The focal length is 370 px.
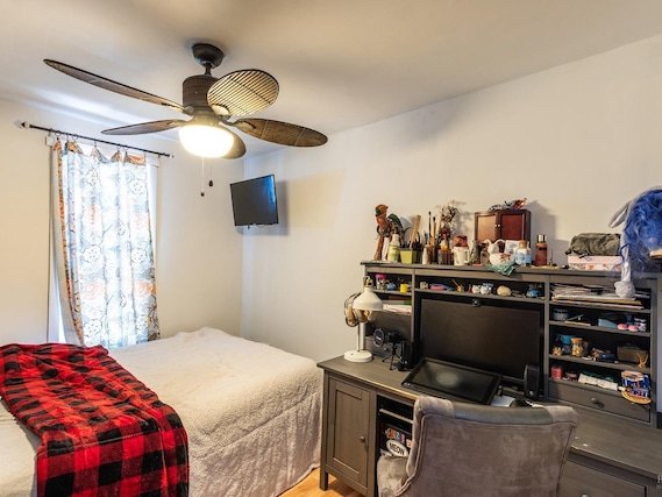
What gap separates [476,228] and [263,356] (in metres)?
1.74

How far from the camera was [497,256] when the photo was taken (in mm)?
1999

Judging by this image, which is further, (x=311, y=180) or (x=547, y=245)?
(x=311, y=180)

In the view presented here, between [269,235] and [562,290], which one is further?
[269,235]

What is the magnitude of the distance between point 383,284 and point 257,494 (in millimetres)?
1462

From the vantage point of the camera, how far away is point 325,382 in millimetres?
2267

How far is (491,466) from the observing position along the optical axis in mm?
1183

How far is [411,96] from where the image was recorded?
2.42m

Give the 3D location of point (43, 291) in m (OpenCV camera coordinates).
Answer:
(-2.18, 0.33, 2.75)

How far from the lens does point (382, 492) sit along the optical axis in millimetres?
1577

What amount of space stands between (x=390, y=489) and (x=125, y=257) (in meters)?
2.69

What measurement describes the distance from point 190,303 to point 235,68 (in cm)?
236

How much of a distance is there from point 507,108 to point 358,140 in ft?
3.76

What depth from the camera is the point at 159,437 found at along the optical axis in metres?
1.68

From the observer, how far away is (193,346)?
3.01 meters

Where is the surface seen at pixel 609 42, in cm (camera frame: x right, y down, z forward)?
(135, -100, 180)

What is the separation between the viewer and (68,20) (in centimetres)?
167

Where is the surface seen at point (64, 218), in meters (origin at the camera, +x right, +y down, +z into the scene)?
(-2.04, -0.23, 2.77)

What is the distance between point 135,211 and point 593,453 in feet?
11.1

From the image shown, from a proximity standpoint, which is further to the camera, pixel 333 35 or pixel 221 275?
pixel 221 275

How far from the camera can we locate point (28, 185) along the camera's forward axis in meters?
2.68

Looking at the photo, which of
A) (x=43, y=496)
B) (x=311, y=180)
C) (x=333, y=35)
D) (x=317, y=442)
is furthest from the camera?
(x=311, y=180)

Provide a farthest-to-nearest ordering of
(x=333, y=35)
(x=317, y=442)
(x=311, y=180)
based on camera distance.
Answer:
1. (x=311, y=180)
2. (x=317, y=442)
3. (x=333, y=35)
